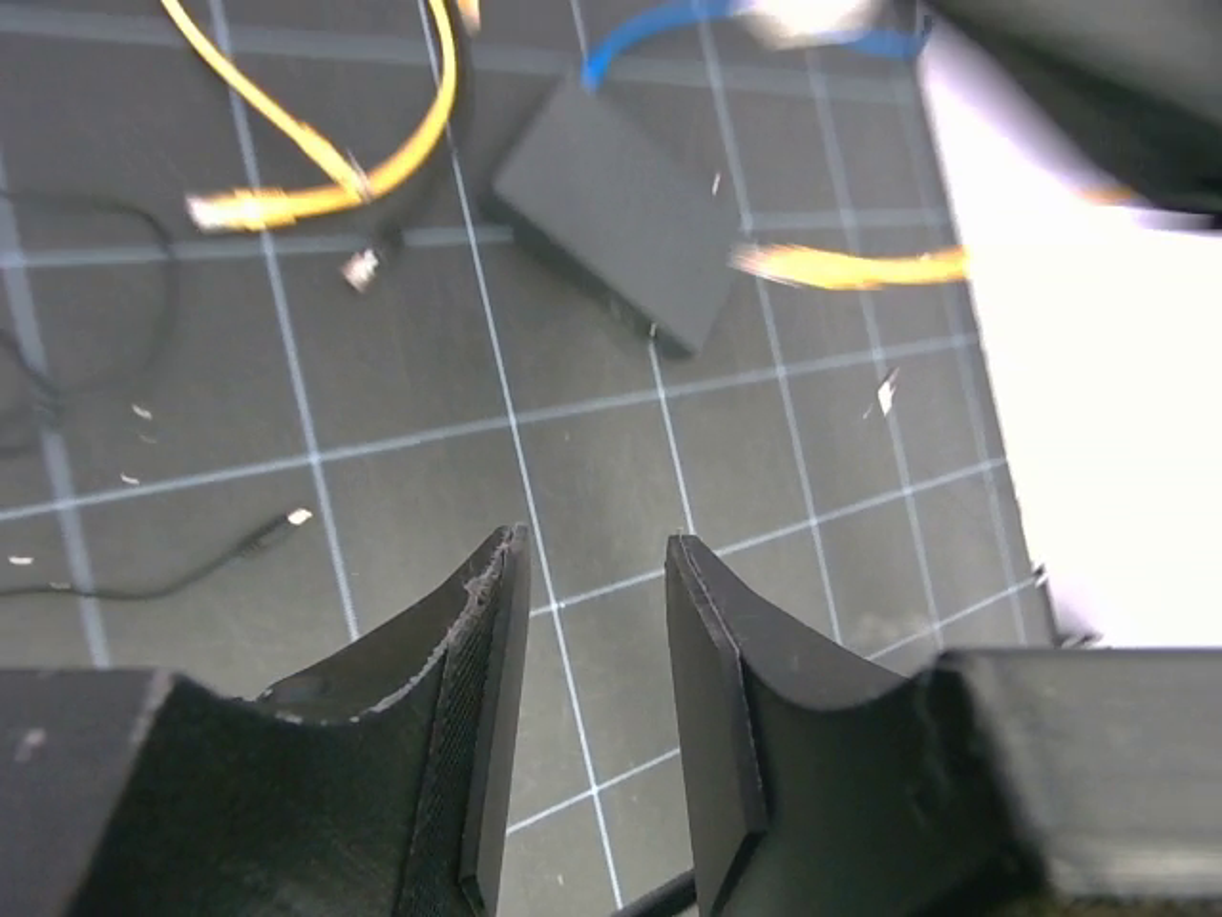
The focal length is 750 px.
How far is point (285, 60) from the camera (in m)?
0.39
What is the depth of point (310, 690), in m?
0.07
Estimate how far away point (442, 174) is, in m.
0.42
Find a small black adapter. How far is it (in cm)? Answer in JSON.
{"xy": [587, 191], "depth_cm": 43.9}
